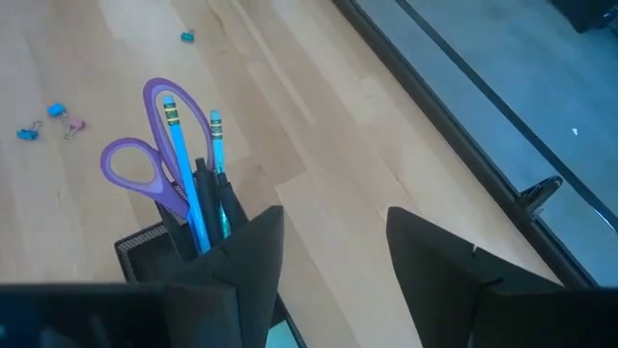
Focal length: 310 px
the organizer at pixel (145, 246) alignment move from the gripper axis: 16cm to the left / 10cm down.
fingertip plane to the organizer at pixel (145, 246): 14cm.
